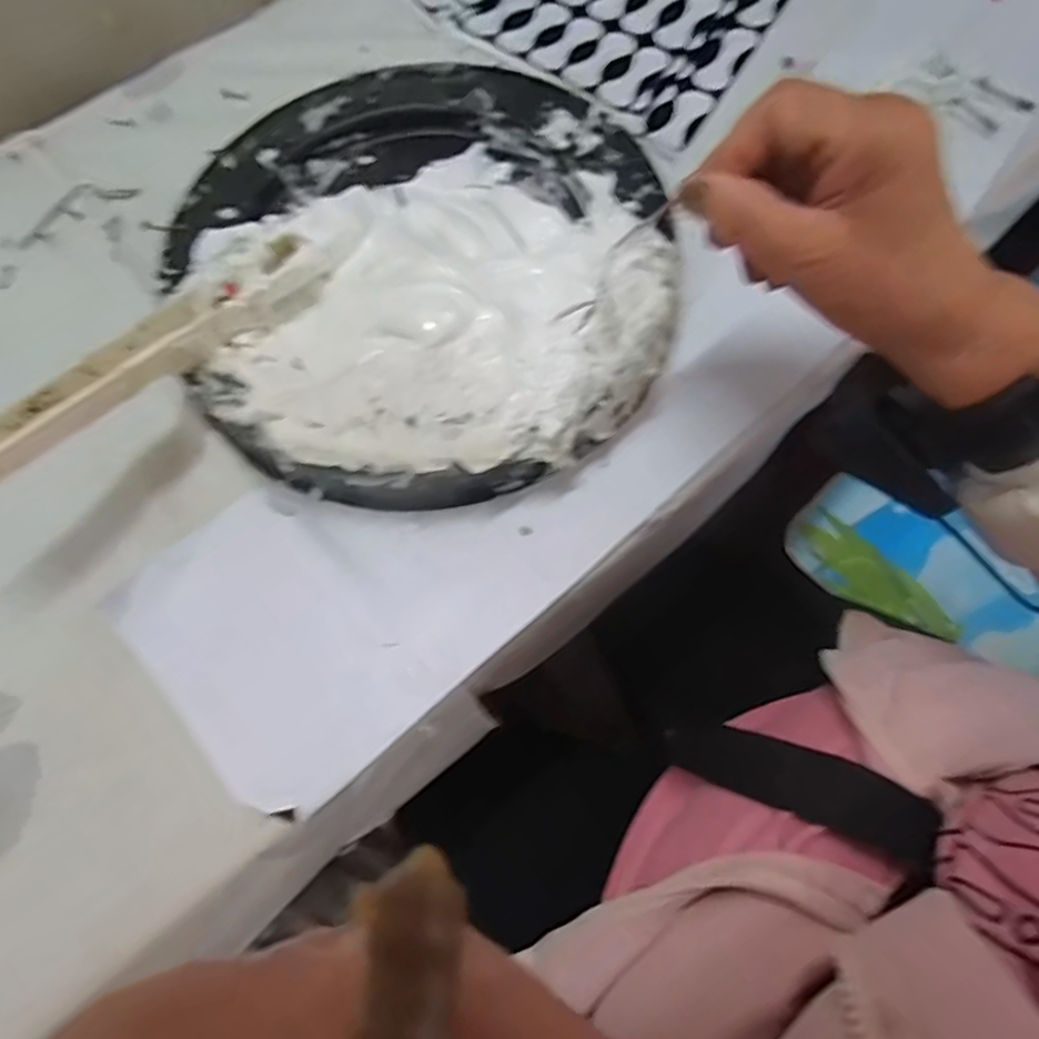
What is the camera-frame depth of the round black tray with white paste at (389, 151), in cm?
36.5
